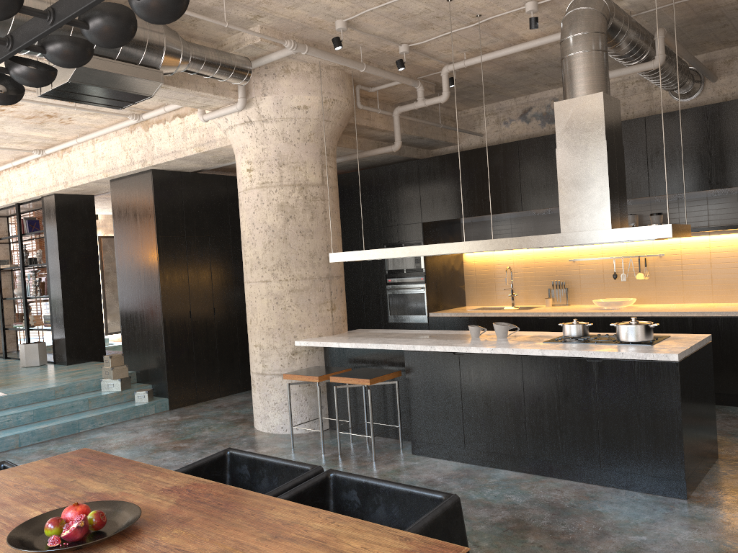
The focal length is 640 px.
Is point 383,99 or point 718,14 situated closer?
point 718,14

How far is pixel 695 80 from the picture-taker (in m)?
7.18

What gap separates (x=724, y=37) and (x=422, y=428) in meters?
5.21

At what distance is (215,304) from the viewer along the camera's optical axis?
858 cm

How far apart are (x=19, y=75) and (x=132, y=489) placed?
5.82ft

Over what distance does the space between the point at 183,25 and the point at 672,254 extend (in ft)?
19.4

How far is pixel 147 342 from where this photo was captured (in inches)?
323

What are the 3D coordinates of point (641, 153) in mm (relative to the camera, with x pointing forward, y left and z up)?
(6777, -2885, 1303)

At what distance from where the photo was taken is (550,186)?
742 centimetres

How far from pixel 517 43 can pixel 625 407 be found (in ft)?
12.8

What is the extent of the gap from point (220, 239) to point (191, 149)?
1780 millimetres

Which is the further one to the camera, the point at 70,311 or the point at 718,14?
the point at 70,311

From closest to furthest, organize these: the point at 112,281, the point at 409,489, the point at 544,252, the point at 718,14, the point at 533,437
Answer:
the point at 409,489, the point at 533,437, the point at 718,14, the point at 544,252, the point at 112,281

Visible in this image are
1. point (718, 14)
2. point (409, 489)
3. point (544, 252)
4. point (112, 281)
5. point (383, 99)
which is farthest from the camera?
point (112, 281)

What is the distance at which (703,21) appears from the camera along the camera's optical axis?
6.19 metres

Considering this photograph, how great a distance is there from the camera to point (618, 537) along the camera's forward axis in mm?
3653

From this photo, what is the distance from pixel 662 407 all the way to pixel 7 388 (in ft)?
23.7

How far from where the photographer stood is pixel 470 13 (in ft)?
18.4

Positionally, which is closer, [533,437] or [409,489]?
[409,489]

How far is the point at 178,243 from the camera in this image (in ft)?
26.8

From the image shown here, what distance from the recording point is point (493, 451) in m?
4.98

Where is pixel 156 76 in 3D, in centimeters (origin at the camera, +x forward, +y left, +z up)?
(476, 159, 149)

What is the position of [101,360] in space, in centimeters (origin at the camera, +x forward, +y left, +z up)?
(993, 415, -130)
